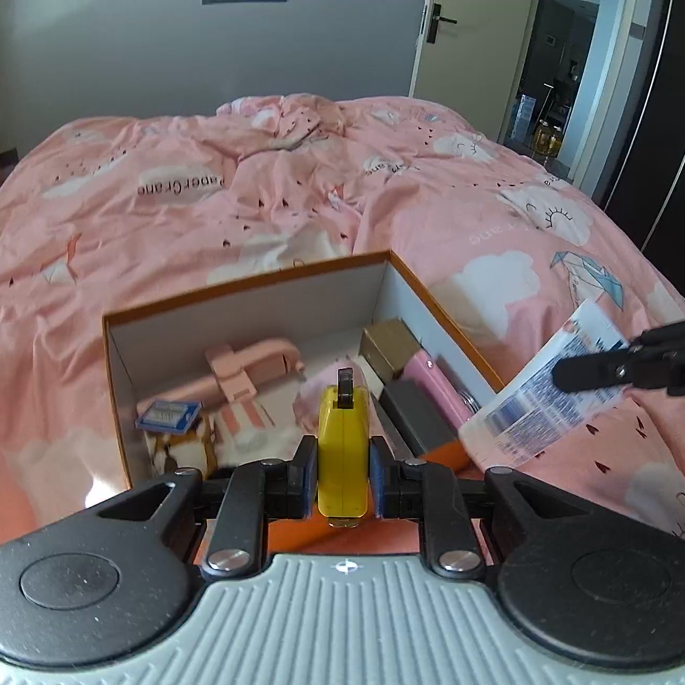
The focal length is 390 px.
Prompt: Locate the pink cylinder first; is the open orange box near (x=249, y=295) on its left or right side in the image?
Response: left

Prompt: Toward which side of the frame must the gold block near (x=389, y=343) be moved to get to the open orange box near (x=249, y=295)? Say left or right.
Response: left

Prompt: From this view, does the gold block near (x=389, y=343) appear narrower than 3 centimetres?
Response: no

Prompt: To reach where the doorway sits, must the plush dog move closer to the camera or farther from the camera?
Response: farther

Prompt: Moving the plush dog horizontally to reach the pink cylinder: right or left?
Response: right

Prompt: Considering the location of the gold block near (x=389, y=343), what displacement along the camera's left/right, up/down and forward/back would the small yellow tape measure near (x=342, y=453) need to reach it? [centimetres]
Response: 4.5 centimetres to the right / 4.6 centimetres up / 26.1 centimetres forward

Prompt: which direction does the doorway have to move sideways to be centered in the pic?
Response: left

